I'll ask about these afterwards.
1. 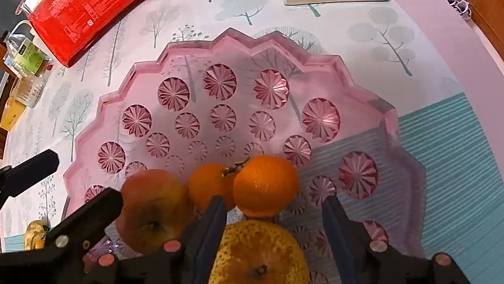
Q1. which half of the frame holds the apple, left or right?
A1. Left

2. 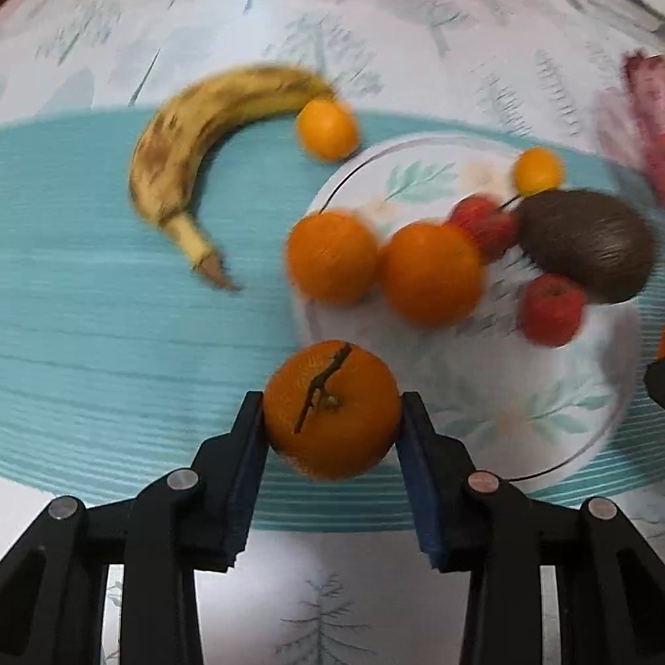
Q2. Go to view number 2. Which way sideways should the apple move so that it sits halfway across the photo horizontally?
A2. Left

